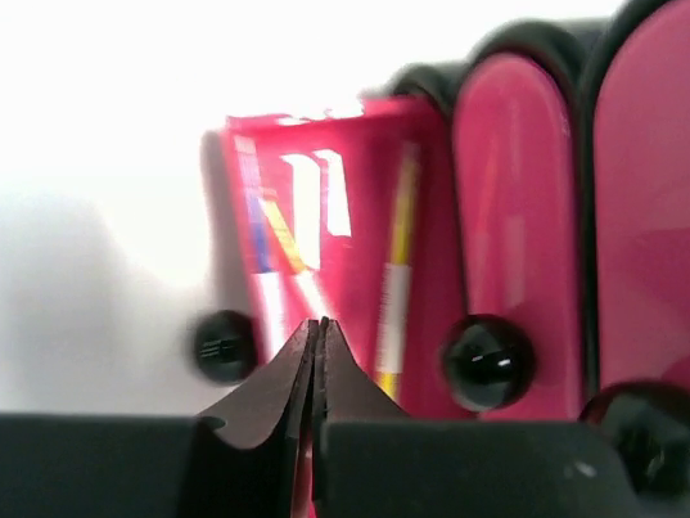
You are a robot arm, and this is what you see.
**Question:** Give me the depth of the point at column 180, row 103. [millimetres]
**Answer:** 203 mm.

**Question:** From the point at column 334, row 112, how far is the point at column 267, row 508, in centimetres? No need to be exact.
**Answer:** 15 cm.

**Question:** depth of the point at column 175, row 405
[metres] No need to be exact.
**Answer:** 0.22 m.

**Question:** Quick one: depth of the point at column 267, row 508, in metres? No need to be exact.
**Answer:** 0.05 m.

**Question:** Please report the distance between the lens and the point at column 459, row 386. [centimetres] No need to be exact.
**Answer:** 16 cm.

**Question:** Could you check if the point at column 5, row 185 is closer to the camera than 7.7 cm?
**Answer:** No.

